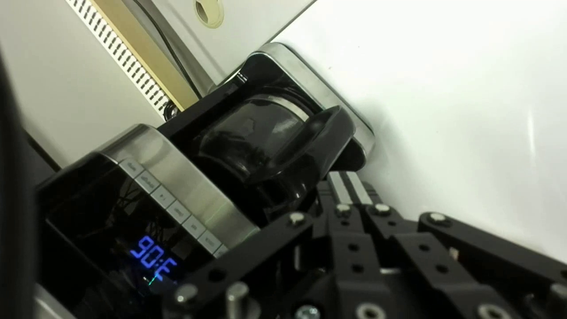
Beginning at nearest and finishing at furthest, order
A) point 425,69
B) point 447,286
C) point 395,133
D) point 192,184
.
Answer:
1. point 447,286
2. point 192,184
3. point 425,69
4. point 395,133

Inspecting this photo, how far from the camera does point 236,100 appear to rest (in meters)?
0.415

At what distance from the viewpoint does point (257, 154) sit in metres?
0.337

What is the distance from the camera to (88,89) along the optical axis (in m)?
0.725

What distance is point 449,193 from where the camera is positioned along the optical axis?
0.425 m

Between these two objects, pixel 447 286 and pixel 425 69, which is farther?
pixel 425 69

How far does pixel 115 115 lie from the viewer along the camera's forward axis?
2.397 feet

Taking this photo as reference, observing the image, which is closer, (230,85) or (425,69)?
(425,69)

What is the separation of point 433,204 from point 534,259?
369 millimetres

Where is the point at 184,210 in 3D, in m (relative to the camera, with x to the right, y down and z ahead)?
(-0.075, 0.037, 0.245)

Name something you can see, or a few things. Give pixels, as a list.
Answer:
- dark glass carafe (252, 132)

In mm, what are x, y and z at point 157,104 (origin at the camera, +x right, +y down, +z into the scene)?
(-253, -112, 648)

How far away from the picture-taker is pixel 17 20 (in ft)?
2.272

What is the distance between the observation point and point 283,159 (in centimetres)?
29.4

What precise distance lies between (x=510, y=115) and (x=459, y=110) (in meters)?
0.050

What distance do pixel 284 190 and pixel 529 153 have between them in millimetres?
292

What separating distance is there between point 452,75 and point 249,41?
418 millimetres

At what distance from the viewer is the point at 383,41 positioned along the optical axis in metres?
0.363
